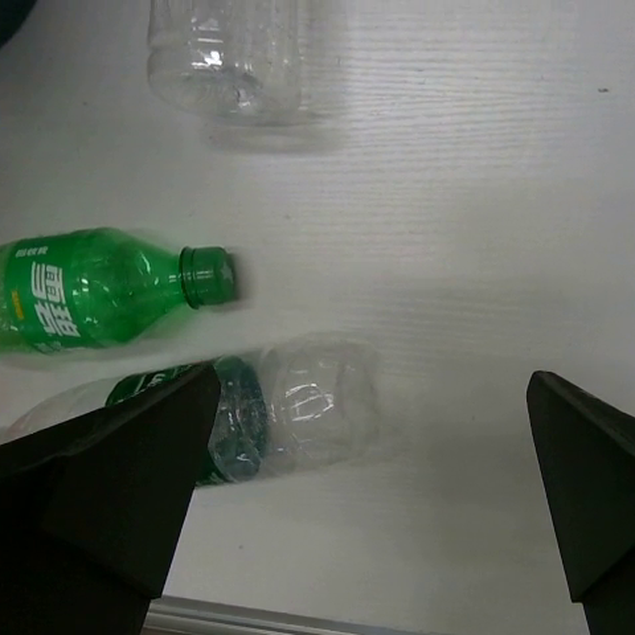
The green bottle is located 17.0 centimetres from the end effector's fingertips.
